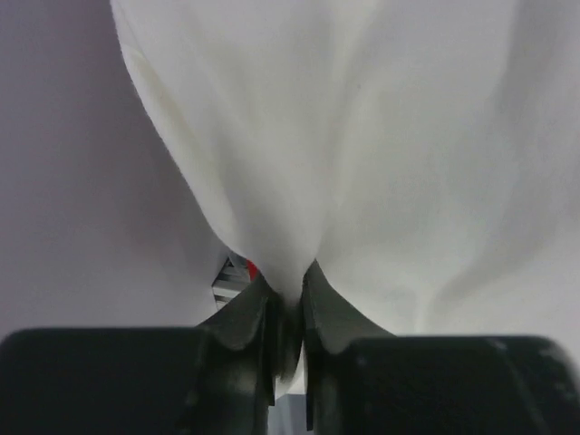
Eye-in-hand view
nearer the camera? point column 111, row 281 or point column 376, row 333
Point column 376, row 333
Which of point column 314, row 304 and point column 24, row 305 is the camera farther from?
Point column 24, row 305
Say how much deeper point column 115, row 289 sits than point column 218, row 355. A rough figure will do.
~6 inches
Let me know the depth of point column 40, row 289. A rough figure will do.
~6 inches
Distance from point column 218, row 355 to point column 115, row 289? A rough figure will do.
~7 inches
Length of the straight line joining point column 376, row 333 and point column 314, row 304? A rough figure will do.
~1 inch
